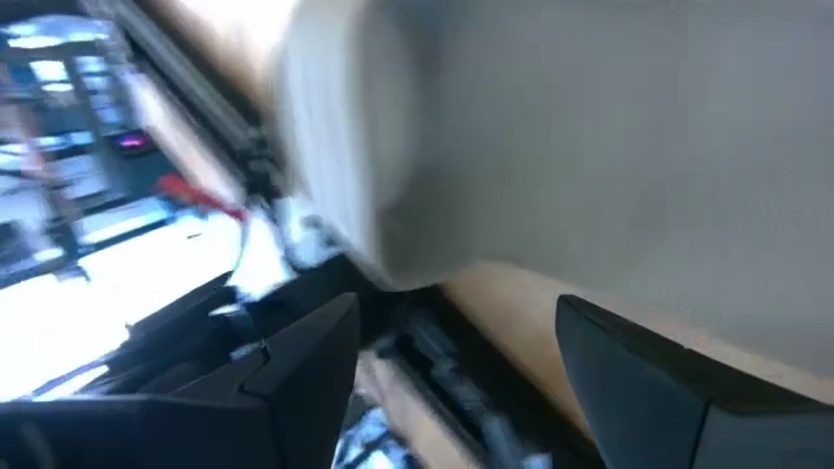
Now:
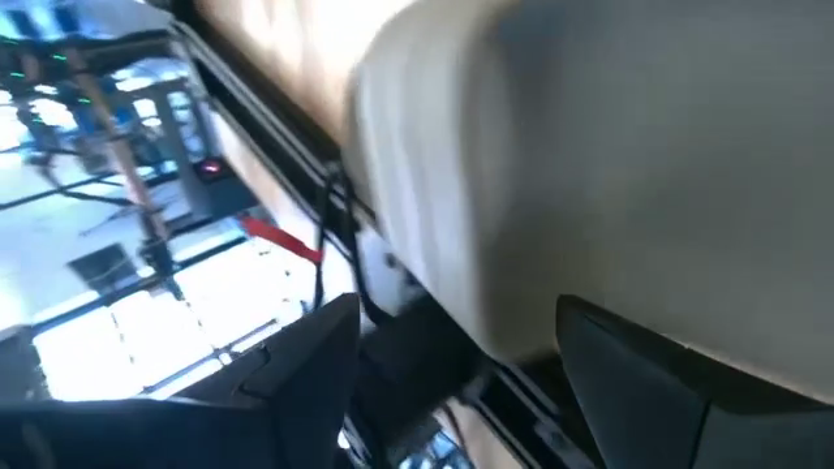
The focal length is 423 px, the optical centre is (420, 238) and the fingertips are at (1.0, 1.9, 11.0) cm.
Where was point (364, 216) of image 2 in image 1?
[287, 182]
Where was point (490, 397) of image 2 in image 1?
[403, 344]
